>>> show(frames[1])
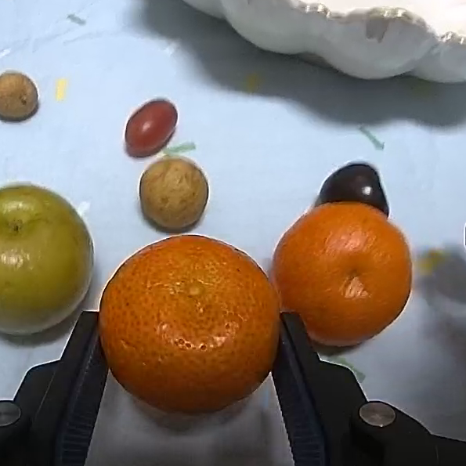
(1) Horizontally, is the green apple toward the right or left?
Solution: left
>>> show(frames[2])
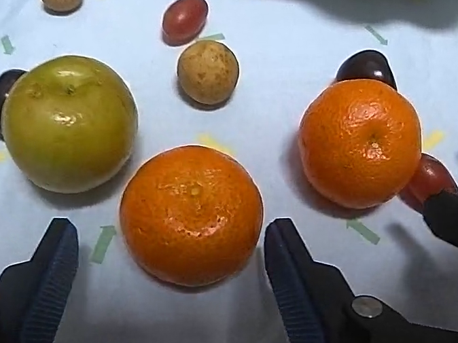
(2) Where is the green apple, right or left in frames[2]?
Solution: left
